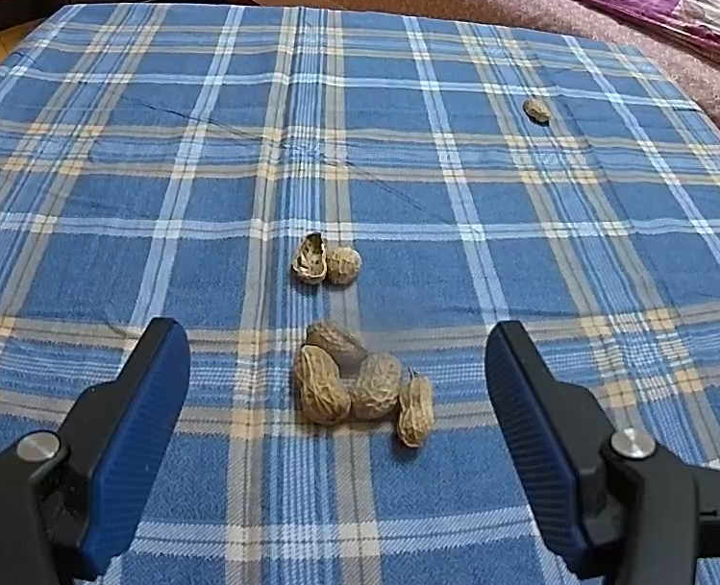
> What's the distance between the lone shell located at (536, 112) and the desk located at (63, 213)? A rough figure will do.
Roughly 303 millimeters
> Give the depth of the lone shell located at (536, 112) relative to the camera. A rough figure will do.
Roughly 376 millimeters
> How far back from the lens is point (554, 259)? A rough figure will do.
Roughly 289 millimeters
> Estimate the distance from the camera to the desk located at (63, 213). A rough figure will do.
Roughly 277 millimeters
> How far off is point (89, 567) from point (300, 32)? A rough figure will do.
Roughly 443 millimeters
> From the camera, how far is point (327, 77)? A rough figure will do.
Roughly 392 millimeters
> Please tell me the depth of point (420, 388) as seen from the camera. A rough figure will do.
Roughly 221 millimeters
